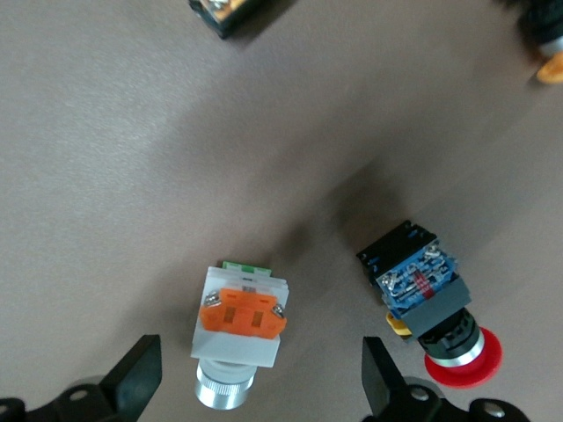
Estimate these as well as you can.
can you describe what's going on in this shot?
a black two-fingered gripper is looking down at a plain greyish surface with a few push-button style switches lying on it. one has a red mushroom cap and a blue part, and another is pale with an orange piece and a silvery end. two more items are cut off at the top edge.
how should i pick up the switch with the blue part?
grip it gently across the sides of its body and avoid pressing on the cap.
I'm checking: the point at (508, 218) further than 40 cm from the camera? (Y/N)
N
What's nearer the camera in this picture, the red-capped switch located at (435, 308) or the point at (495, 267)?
the red-capped switch located at (435, 308)
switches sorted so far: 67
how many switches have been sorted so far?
67 switches have been sorted so far.
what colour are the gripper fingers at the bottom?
black
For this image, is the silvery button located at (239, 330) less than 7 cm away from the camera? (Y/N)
N
